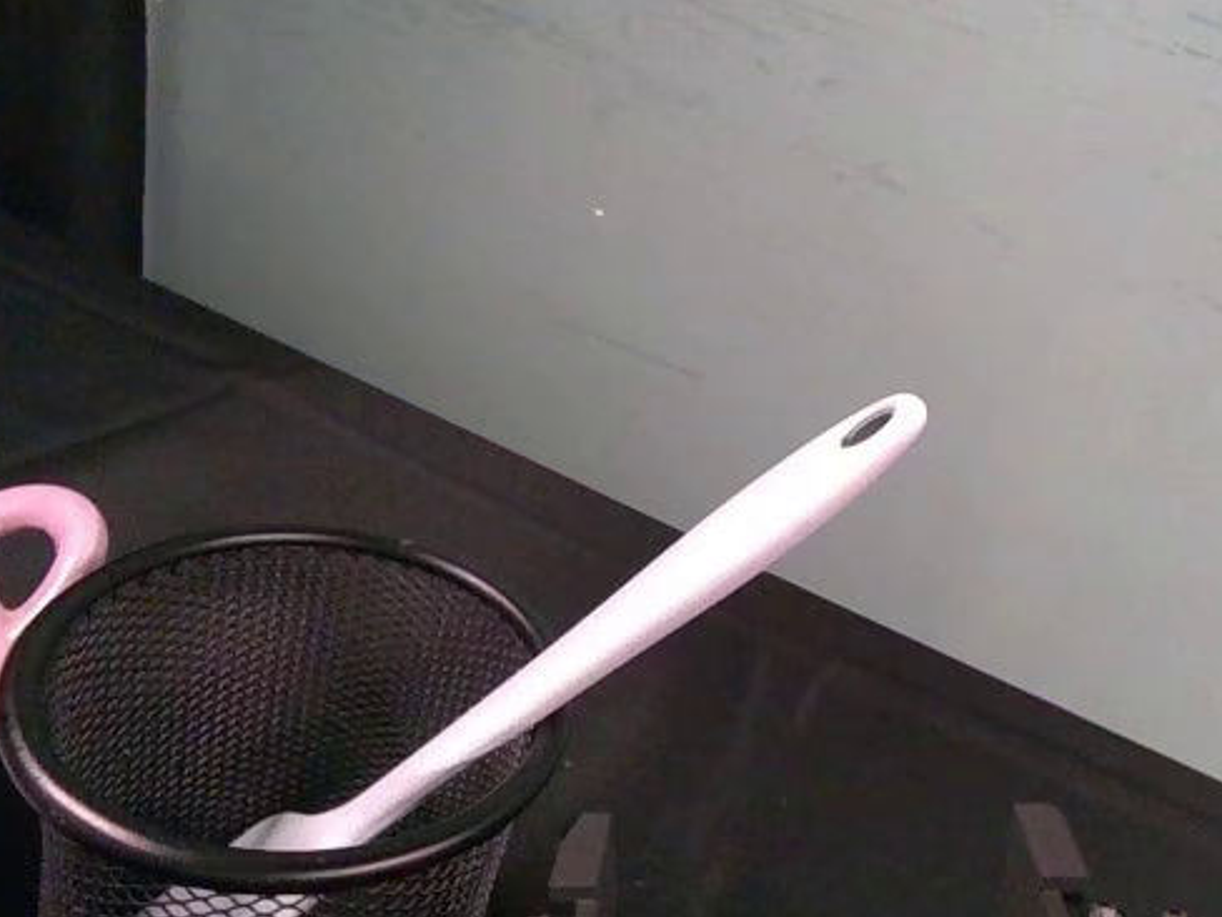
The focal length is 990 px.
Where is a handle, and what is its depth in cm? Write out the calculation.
Pixel: (815, 482)
Edge pixels: (348, 833), (923, 401)
Size in pixels = √((923 − 348)² + (833 − 401)²) = 719 px
Real size ≈ 13.2 cm
Depth = focal length × real size ÷ size in pixels = 990 × 13.2 ÷ 719 = 18.2 cm
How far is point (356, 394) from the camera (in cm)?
45.1
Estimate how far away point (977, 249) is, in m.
0.658
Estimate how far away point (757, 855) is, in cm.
30.7
